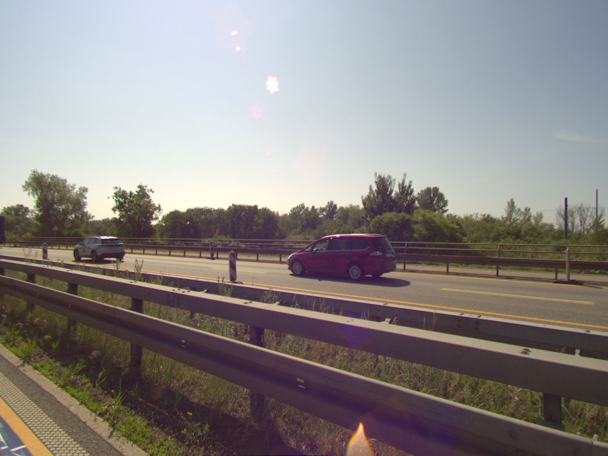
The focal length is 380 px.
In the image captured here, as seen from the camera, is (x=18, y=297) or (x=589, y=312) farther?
(x=589, y=312)

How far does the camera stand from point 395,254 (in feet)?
44.2

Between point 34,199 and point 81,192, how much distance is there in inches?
269

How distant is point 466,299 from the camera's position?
1072 centimetres

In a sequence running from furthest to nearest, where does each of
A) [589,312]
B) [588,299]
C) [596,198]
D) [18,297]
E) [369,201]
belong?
[596,198], [369,201], [588,299], [589,312], [18,297]

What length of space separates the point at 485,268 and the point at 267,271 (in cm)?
1072

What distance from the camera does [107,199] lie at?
48358 mm

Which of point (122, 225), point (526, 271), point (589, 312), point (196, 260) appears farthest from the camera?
point (122, 225)

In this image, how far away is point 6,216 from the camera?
157ft

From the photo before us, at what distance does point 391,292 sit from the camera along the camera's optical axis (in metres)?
12.1

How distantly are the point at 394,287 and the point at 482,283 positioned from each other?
3.31 m

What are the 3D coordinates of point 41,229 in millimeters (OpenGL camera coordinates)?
(-41789, -298, -58590)

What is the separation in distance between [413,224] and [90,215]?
192 feet

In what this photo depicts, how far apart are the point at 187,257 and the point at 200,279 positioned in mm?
14557

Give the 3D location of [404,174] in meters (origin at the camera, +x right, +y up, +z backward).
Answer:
(7.42, 3.86, -28.30)

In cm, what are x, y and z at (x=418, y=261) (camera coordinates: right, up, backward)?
(393, -111, -1323)

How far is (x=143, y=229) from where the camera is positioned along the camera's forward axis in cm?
4602

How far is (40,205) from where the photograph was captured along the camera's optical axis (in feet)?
198

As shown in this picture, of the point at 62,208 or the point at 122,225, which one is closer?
the point at 122,225

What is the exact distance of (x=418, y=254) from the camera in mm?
13430

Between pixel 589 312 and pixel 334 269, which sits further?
pixel 334 269

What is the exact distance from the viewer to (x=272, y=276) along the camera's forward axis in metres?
16.8

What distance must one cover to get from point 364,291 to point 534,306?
454 centimetres
